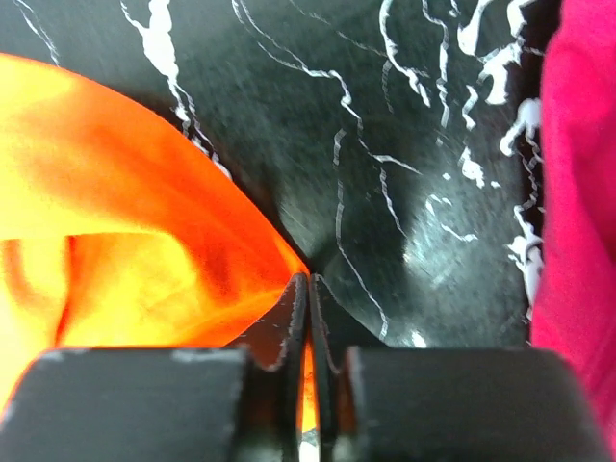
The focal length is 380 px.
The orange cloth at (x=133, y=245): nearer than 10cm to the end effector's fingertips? yep
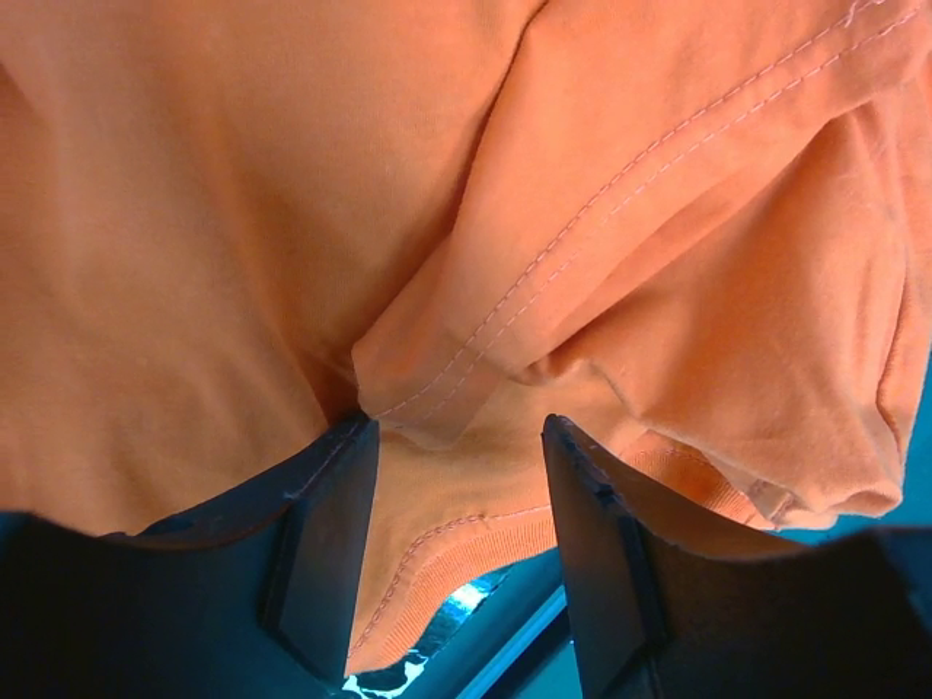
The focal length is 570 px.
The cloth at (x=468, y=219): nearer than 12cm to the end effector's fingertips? yep
